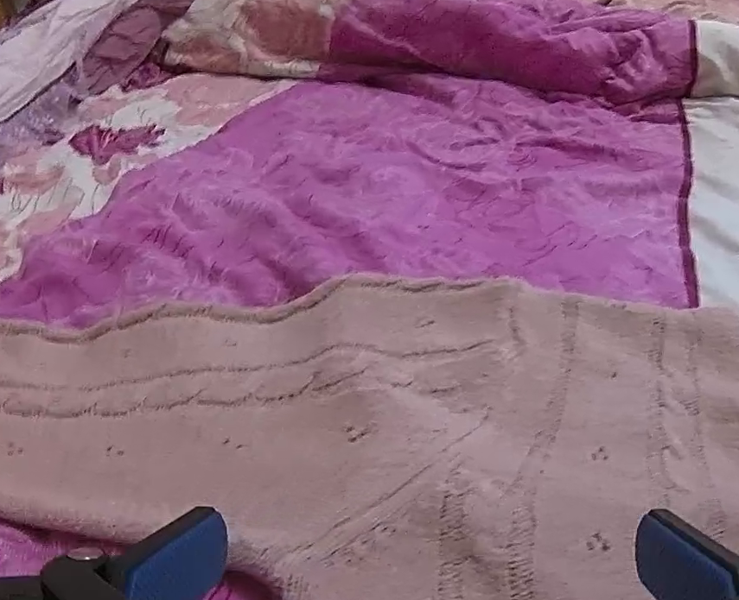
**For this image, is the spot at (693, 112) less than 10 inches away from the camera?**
Nope.

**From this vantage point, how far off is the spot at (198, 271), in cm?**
Its depth is about 37.0 centimeters.

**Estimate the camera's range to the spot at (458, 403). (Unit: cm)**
The depth is 27.0 centimeters.

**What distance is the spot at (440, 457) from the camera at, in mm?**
Close to 235 millimeters.

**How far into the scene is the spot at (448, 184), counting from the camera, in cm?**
46.3 centimeters, roughly.

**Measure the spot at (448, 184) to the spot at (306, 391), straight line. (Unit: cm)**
~24.6 centimeters

